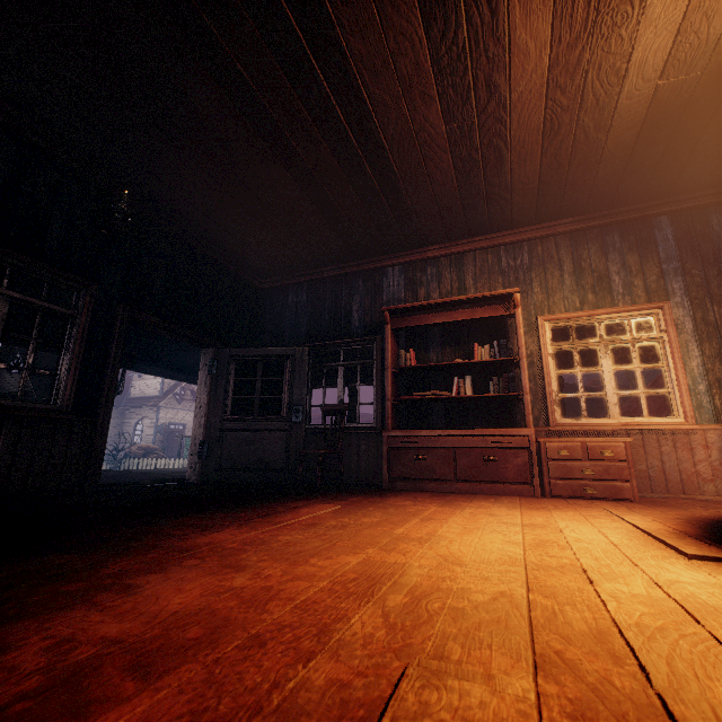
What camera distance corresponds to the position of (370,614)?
1118 millimetres

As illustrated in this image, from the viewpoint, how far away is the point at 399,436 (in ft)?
16.8

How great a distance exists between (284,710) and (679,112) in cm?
564

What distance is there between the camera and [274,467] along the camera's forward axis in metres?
5.61

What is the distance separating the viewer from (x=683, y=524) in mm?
2684

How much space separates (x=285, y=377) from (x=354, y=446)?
63.3 inches

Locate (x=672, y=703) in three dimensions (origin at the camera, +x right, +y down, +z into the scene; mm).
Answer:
(632, 694, 732)

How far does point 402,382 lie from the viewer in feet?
19.5

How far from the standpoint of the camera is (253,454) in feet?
18.7

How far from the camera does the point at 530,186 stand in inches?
190

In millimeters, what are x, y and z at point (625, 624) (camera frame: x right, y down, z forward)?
(786, 782, 1072)

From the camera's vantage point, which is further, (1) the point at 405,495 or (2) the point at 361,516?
(1) the point at 405,495

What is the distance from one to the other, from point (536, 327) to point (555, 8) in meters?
3.55

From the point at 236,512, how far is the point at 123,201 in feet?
14.8

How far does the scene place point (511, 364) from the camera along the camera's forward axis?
5.18m

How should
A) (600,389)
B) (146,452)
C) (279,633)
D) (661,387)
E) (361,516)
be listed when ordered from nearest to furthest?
(279,633), (361,516), (661,387), (146,452), (600,389)

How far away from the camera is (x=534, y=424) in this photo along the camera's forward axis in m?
5.07

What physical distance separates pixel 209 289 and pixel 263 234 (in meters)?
1.37

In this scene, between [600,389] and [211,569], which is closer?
[211,569]

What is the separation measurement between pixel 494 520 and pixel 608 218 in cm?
490

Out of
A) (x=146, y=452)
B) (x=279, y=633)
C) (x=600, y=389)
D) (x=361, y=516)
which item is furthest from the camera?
(x=600, y=389)

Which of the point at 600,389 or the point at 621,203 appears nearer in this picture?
the point at 621,203

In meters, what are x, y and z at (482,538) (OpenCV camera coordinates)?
(0.72, 1.05, 2.14)
